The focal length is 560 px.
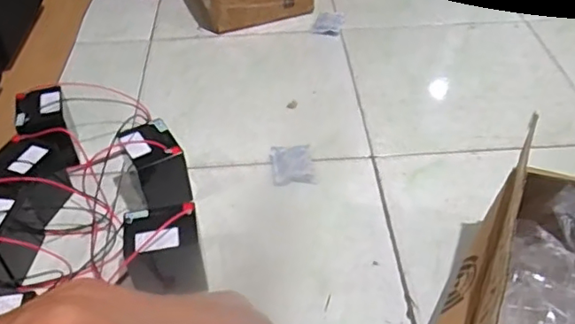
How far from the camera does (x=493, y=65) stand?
105.5cm

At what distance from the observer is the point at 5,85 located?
39.75 inches

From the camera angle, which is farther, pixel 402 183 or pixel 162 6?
pixel 162 6

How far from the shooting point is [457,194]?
82.4 centimetres

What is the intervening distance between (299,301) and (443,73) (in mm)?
544

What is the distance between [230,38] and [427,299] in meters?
0.68

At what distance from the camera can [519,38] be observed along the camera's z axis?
3.658 feet

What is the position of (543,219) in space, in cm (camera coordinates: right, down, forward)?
(29.1, 6.6, 63.9)

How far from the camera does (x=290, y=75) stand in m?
1.05

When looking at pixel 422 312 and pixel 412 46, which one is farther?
pixel 412 46

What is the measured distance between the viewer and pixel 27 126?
82.4cm

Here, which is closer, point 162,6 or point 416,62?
point 416,62

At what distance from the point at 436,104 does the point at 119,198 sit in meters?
0.55

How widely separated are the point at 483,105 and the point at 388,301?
1.437ft

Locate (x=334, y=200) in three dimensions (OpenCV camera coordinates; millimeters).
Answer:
(68, 56, 818)

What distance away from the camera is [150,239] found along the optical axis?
657 millimetres

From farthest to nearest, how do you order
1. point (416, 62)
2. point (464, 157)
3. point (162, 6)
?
point (162, 6)
point (416, 62)
point (464, 157)

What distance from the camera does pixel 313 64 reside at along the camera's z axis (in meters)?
1.08

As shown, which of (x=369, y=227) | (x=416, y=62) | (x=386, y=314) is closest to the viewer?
(x=386, y=314)

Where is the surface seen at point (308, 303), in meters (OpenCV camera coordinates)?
(0.027, 0.177, 0.702)

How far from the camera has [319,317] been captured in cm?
68.6

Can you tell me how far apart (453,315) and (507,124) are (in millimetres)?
455

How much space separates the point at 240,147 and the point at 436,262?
0.36 metres
